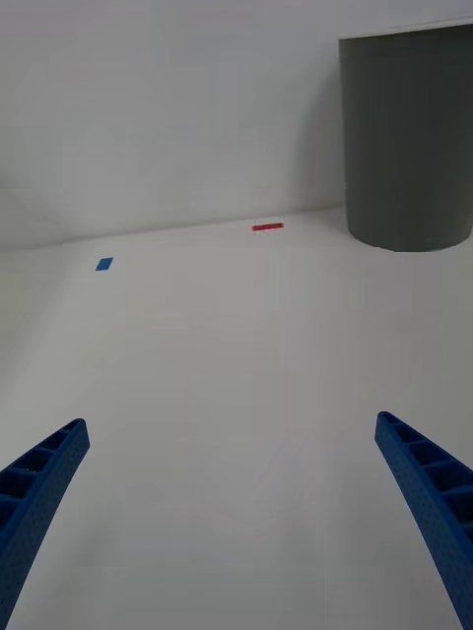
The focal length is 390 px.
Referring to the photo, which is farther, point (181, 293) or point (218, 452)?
point (181, 293)

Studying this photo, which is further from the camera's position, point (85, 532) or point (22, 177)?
point (22, 177)

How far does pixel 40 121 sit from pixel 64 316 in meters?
0.287

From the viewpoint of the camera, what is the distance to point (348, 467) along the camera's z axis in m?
0.255

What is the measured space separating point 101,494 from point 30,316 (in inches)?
11.08

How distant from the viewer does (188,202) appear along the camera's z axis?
0.604 metres

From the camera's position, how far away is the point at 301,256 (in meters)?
0.505

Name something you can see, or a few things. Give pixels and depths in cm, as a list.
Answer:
- gray bin (408, 139): 40.1 cm

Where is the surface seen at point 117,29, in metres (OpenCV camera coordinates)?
(-0.145, -0.357, 0.474)

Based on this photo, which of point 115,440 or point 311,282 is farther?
point 311,282

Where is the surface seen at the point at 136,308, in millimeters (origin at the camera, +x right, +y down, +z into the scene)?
(-114, -10, 447)

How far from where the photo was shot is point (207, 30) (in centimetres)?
47.9

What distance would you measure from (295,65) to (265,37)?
1.96 inches

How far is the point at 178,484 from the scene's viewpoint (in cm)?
26.0

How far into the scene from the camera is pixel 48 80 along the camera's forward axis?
0.500 meters

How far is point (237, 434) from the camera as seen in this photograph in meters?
0.288

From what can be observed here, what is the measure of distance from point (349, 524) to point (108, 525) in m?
0.149

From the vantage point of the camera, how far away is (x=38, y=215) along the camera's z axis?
1.990 ft
